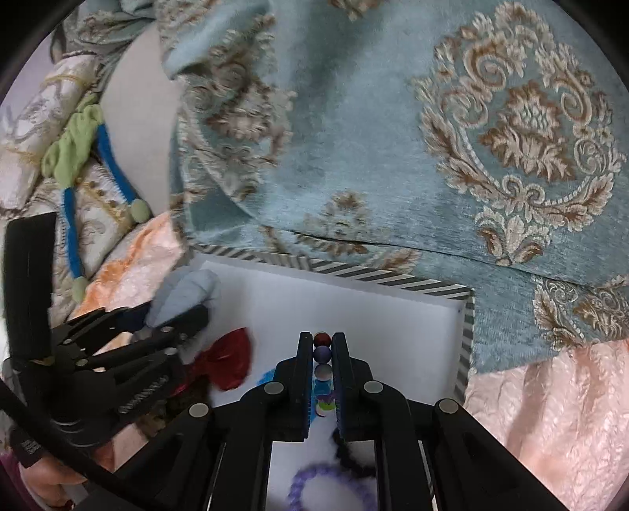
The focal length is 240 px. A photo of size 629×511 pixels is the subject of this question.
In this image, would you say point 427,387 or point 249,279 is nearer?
point 427,387

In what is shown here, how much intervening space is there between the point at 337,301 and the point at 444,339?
10.4 centimetres

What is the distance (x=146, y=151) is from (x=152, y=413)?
55.3 cm

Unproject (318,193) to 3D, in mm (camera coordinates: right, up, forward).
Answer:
(1, 92, 252)

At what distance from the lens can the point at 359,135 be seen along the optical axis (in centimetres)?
19.1

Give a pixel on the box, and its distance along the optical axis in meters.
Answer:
(393, 280), 0.200 meters

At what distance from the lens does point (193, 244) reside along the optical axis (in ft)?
0.945

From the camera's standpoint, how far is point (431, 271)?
20.3 cm

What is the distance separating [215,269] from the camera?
0.972 feet

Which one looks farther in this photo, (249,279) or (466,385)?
(249,279)

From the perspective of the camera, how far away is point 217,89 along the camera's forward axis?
0.202 metres

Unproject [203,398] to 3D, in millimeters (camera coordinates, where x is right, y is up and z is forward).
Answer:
(-104, -109, 185)

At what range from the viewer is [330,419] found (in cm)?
16.7

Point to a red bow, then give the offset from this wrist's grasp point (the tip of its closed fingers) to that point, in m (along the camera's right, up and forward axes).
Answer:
(230, 360), offset (-0.080, -0.038, 0.073)

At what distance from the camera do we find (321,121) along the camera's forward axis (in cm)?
19.6

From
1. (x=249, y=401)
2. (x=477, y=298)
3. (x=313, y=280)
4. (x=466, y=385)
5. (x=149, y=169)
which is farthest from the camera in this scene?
(x=149, y=169)

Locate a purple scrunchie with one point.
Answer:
(315, 488)

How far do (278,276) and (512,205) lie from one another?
244mm

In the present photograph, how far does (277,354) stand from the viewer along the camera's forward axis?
0.691 feet

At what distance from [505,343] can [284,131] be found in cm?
28.9
